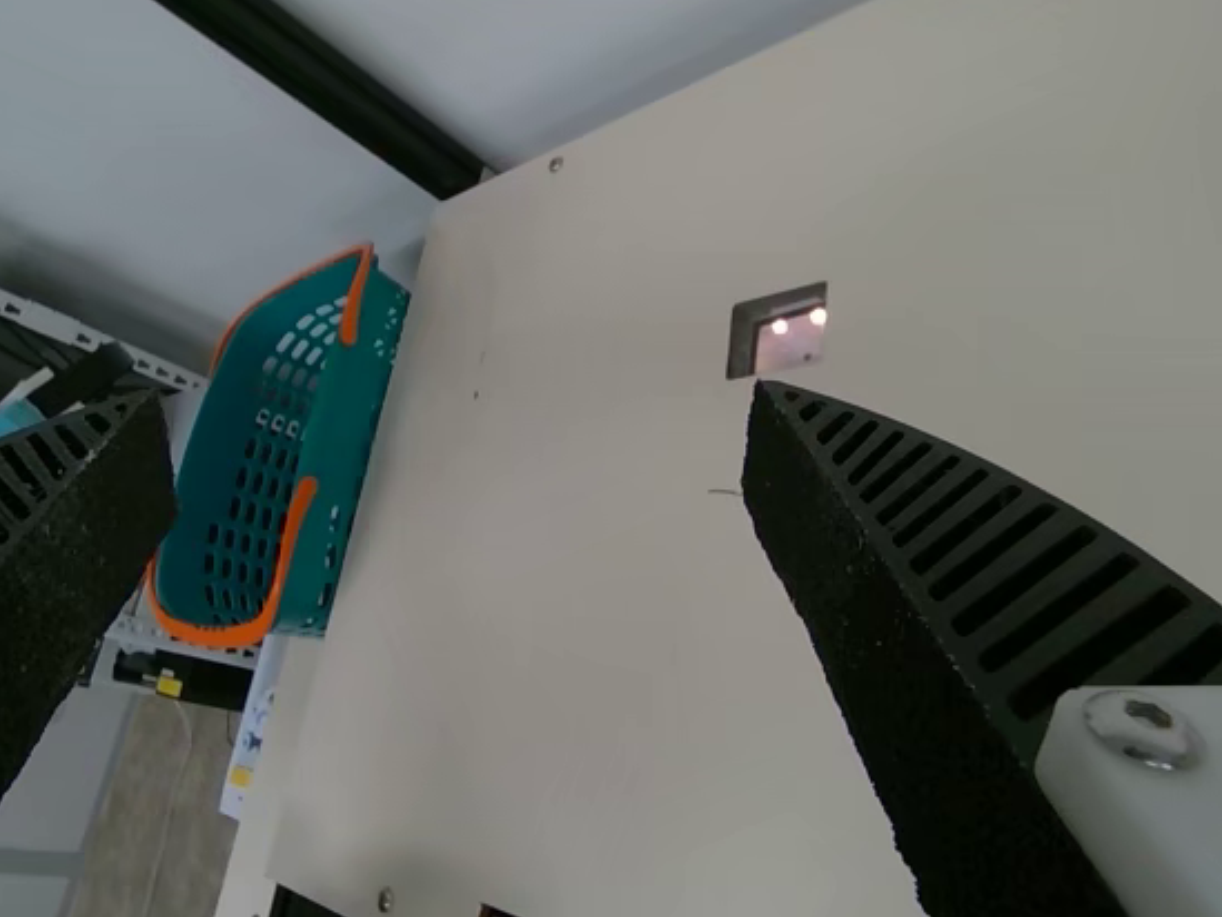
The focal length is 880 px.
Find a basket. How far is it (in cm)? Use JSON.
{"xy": [248, 566], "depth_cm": 92.3}
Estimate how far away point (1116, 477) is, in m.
0.35
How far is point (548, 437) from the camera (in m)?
0.61
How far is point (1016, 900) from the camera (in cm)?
6.0
